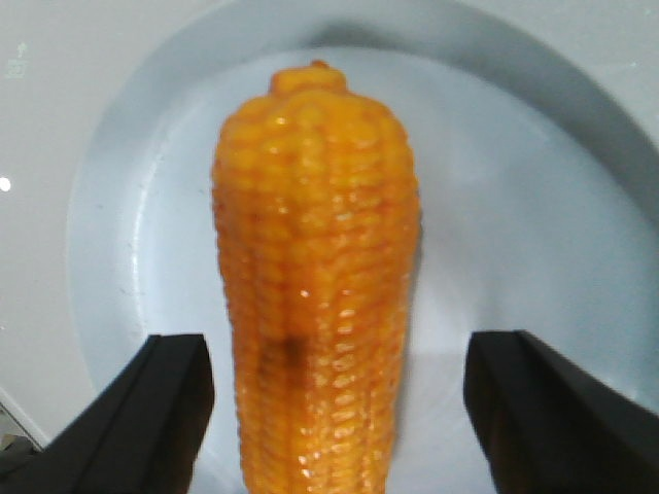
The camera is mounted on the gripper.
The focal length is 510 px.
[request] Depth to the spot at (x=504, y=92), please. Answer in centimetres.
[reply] 12.1 cm from the camera.
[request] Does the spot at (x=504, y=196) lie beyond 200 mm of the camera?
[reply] No
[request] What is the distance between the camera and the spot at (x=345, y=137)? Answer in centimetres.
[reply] Close to 10.1 cm.
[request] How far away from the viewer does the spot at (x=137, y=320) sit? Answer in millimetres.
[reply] I'd estimate 183 mm.
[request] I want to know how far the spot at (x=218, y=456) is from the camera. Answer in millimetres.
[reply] It's about 185 mm away.
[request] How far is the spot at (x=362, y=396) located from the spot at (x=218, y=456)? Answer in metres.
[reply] Around 0.089 m, point to point.
